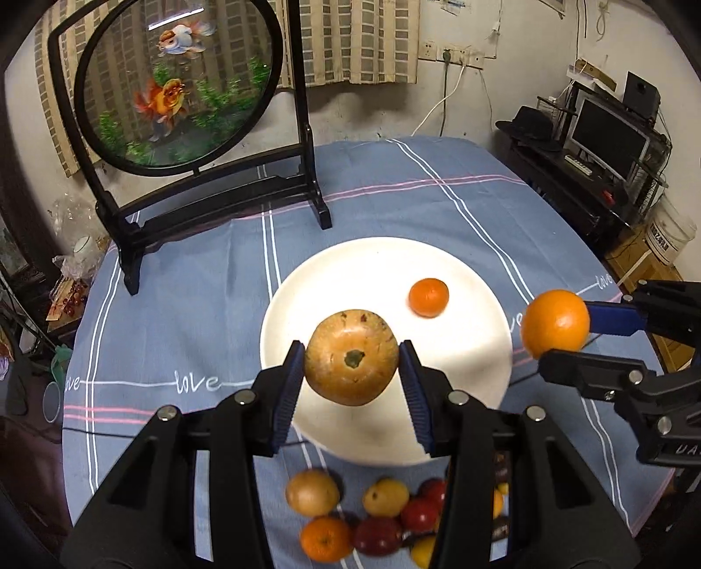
<question>How far is it from the brownish apple @ (352, 357) over to the spot at (527, 254), in cm? Reply in plain English.</question>
<answer>Around 35.8 cm.</answer>
<question>What is the distance between the camera and the spot at (327, 189), in cm? Reply in plain English.</question>
<answer>The camera is 45.5 cm from the spot at (327, 189).</answer>
<question>Tell me the depth offset from the brownish apple @ (352, 357) to the spot at (315, 430). (in cm) Reply in plain English.</question>
<answer>That's about 9.1 cm.</answer>
<question>Work out how far the spot at (382, 56) is from the camera's viewpoint. (in cm) Reply in plain English.</question>
<answer>About 67.2 cm from the camera.</answer>
<question>How far would I have to move to get from the spot at (327, 189) to the spot at (315, 430) in a straight line, in cm? Reply in plain English.</question>
<answer>38.2 cm</answer>
